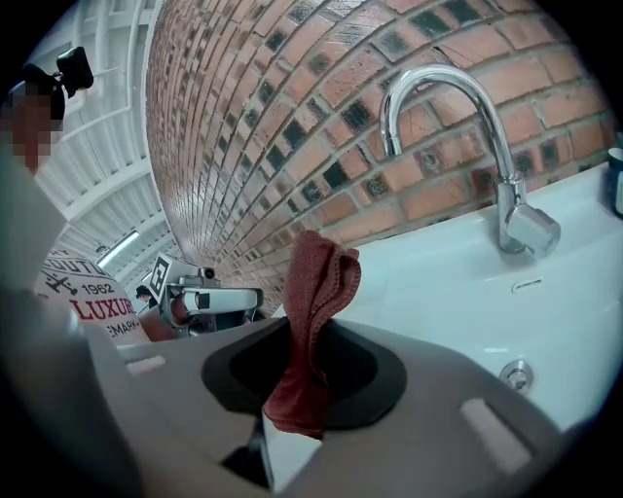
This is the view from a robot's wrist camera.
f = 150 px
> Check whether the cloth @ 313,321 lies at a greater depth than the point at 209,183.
No.
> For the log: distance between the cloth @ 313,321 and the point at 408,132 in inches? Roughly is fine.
Roughly 11 in.
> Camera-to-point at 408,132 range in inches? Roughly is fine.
Roughly 7 in.
